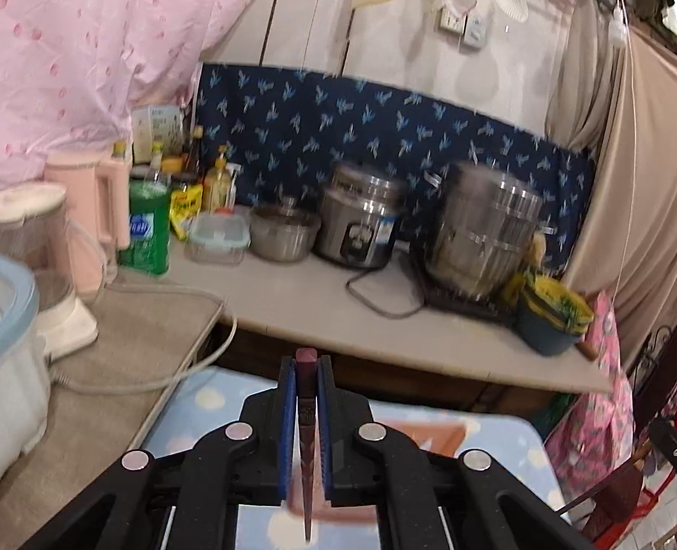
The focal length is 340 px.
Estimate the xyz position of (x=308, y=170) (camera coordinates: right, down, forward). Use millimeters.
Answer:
(-97, -352, 1098)

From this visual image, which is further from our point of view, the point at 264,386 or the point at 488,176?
the point at 488,176

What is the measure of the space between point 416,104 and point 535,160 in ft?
1.546

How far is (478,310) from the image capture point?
83.8 cm

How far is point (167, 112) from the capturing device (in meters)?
0.871

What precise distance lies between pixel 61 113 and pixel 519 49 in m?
1.429

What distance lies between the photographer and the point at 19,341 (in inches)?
7.20

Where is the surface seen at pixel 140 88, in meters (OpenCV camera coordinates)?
(-0.528, -0.519, 0.710)

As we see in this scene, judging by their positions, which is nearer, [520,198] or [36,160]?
[36,160]

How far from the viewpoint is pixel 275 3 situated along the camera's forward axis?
903 mm

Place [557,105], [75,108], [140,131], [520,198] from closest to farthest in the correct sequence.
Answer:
[75,108], [520,198], [140,131], [557,105]

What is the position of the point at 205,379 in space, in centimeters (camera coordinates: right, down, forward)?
(-21.5, 17.4, 50.8)

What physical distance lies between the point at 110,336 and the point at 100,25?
0.623 m

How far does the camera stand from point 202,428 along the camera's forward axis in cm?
42.0

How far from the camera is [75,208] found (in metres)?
0.417

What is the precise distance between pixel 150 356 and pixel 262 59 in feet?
3.450

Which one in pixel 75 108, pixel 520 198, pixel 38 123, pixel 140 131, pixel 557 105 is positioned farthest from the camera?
pixel 557 105

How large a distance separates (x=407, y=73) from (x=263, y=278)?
0.860 metres

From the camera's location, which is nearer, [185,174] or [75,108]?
[75,108]

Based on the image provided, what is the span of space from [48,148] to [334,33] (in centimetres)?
96.0

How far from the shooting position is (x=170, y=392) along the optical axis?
401mm

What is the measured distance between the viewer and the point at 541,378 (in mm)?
688

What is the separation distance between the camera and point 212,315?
563 mm
